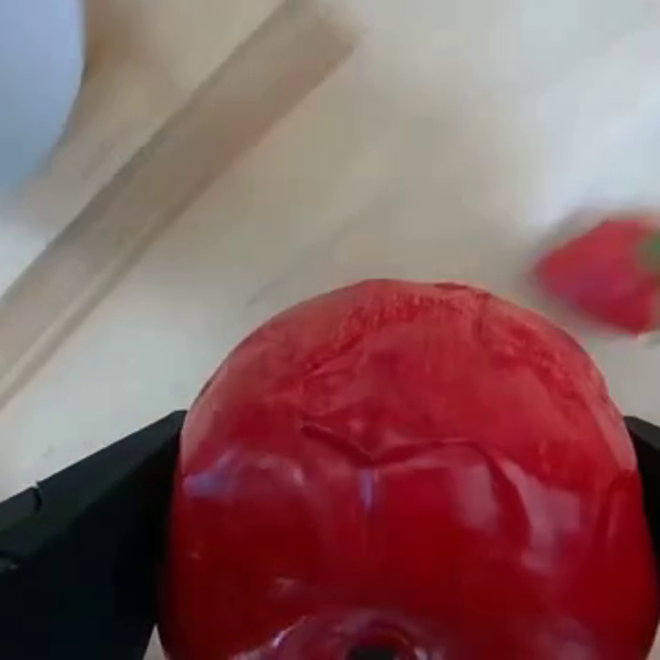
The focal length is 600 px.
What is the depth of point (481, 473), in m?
0.068
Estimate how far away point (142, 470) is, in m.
0.082
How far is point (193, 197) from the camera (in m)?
0.174
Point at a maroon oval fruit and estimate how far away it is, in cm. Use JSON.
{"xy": [407, 523], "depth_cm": 6.7}
